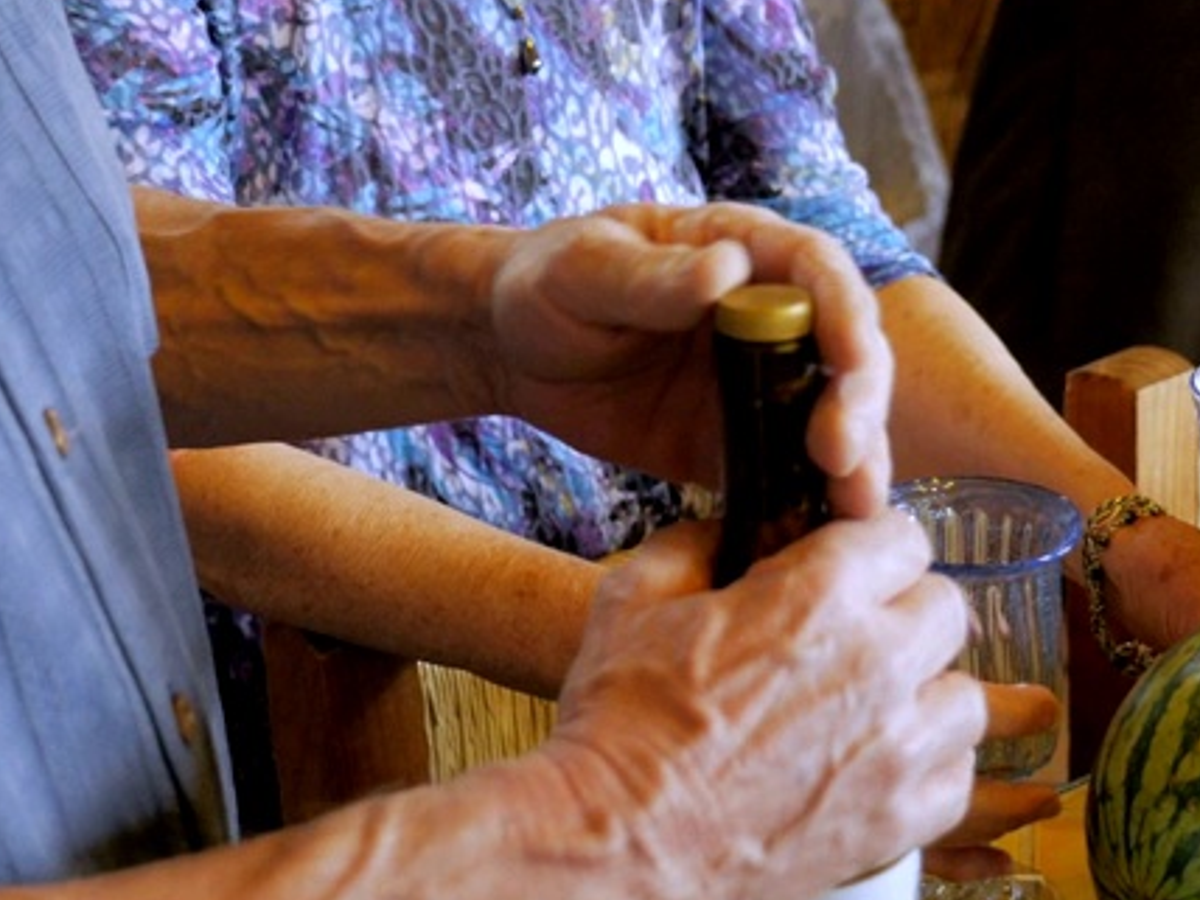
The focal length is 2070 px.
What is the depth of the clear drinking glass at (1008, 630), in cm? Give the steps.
Edges: (991, 478), (980, 776)
Actual size ~ 13.6 cm
Size in the image = sqrt((991 - 980)**2 + (776 - 478)**2) = 298 px
Distance from the camera = focal length * actual size / size in the image = 2070 * 13.6 / 298 = 94.5 cm
